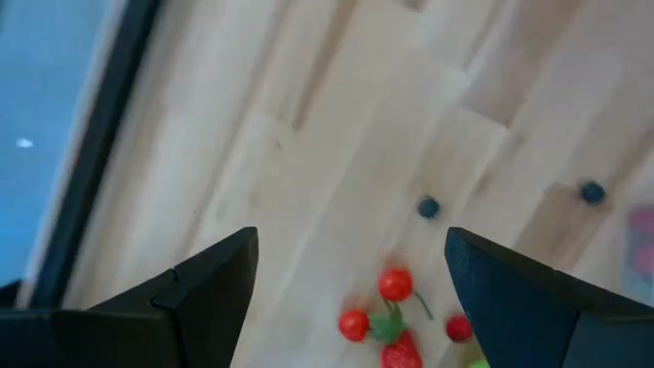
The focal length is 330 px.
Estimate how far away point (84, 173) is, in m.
0.28
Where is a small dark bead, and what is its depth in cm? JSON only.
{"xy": [591, 190], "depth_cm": 22.1}
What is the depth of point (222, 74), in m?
0.26
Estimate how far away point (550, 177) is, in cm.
22.8
